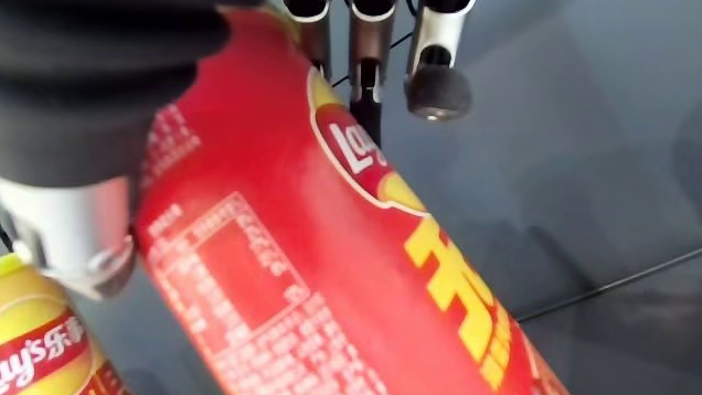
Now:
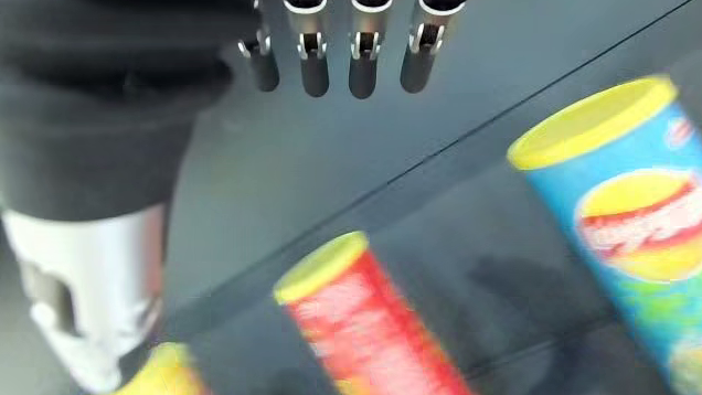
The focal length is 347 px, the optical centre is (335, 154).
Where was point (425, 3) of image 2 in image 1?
on the gripper
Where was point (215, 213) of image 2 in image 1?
hidden
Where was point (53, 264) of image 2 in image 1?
on the gripper
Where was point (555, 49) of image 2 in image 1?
out of view
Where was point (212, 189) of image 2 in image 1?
hidden
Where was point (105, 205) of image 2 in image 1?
on the gripper
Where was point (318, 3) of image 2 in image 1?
on the gripper
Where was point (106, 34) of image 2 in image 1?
on the gripper
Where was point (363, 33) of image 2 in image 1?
on the gripper
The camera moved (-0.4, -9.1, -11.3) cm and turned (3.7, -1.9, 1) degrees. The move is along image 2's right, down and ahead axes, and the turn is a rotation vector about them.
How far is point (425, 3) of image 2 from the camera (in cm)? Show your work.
In image 1: it moves with the camera, so can't triangulate
Depth by eye ≈ 11.5 cm
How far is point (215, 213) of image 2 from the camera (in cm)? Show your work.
In image 1: hidden, so can't triangulate
Depth by eye ≈ 40.4 cm
